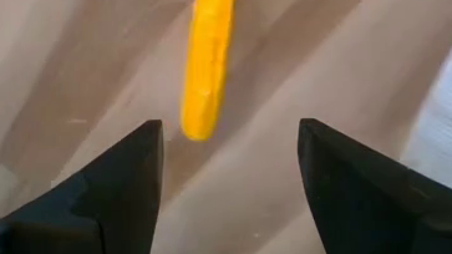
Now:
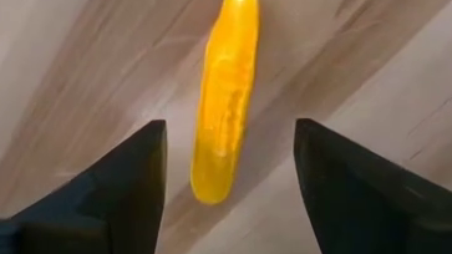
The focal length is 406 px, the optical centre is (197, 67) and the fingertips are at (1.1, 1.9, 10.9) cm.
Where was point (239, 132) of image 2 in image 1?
[222, 73]
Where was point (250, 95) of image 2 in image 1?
[230, 43]
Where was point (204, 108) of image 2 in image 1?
[192, 56]
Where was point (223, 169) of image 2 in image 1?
[208, 107]
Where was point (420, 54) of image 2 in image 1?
[369, 12]
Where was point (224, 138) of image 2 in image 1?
[209, 79]
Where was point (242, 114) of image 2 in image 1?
[223, 58]
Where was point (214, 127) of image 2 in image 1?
[200, 70]
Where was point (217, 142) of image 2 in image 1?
[202, 83]
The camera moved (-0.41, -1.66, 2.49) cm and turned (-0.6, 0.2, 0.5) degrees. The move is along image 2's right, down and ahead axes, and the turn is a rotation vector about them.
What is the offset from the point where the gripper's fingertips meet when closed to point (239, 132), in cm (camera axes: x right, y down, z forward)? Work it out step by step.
Same point in image 1: (222, 73)
Lens distortion: small
With the camera's turn undone = (222, 73) rotated by (0.6, -0.2, -0.5) degrees = (221, 69)
Disparity in y = 69 − 132 = -63 px
Pixels from centre = 69 − 67 = 2 px
Depth = (focal length × move down − pixels from centre × move ahead) / disparity = (406 × (-1.66) − 2 × 2.49) / (-63) = (-673.96 − 4.98) / (-63) = -678.94 / (-63) = 10.8 cm
Right of the camera = (x − centre x) × depth / focal length = (239 − 197) × 10.8 / 406 = 1.1 cm
Down from the camera = (y − centre y) × depth / focal length = (132 − 67) × 10.8 / 406 = 1.7 cm
From the fingertips = (right, down, depth) − fingertips = (1.1, 1.7, 10.8) − (1.1, 1.9, 10.9) = (0.0, -0.2, -0.1) cm
Between the fingers? yes
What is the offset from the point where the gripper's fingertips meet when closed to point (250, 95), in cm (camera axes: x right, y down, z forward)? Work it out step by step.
Same point in image 1: (230, 43)
Lens distortion: small
With the camera's turn undone = (230, 43) rotated by (0.6, -0.2, -0.5) degrees = (228, 38)
Disparity in y = 38 − 95 = -57 px
Pixels from centre = 38 − 67 = -29 px
Depth = (focal length × move down − pixels from centre × move ahead) / disparity = (406 × (-1.66) − (-29) × 2.49) / (-57) = (-673.96 − (-72.21)) / (-57) = -601.75 / (-57) = 10.6 cm
Right of the camera = (x − centre x) × depth / focal length = (250 − 197) × 10.6 / 406 = 1.4 cm
Down from the camera = (y − centre y) × depth / focal length = (95 − 67) × 10.6 / 406 = 0.7 cm
From the fingertips = (right, down, depth) − fingertips = (1.4, 0.7, 10.6) − (1.1, 1.9, 10.9) = (0.3, -1.2, -0.3) cm
Between the fingers? maybe
